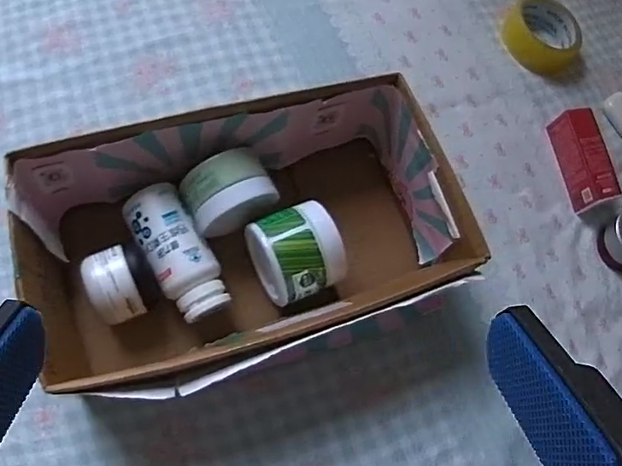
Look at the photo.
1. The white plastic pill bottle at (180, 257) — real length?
Around 10.6 centimeters.
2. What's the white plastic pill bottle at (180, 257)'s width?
Around 4.3 centimeters.
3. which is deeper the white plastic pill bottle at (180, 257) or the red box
The red box.
